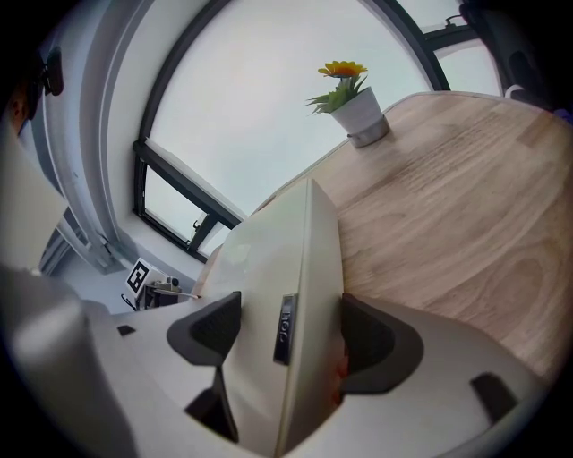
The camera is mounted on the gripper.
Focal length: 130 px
[request] From where this photo was taken, how far away is pixel (239,206)?
[reply] 1.050 metres
[request] How far is pixel (232,200) from me, looking through this camera?
[reply] 1.022 metres
[request] Check which of pixel (254,172) and pixel (340,173) is farther from the camera.
[reply] pixel (254,172)
[request] For pixel (389,187) and pixel (277,149), whose distance to the camera is larger?
[reply] pixel (277,149)
[request] Please estimate how far pixel (389,187) lies from pixel (254,172).
[reply] 0.843 metres
[request] Does the gap between the lens and pixel (214,126) exceed 1.5 metres? Yes or no?
[reply] no
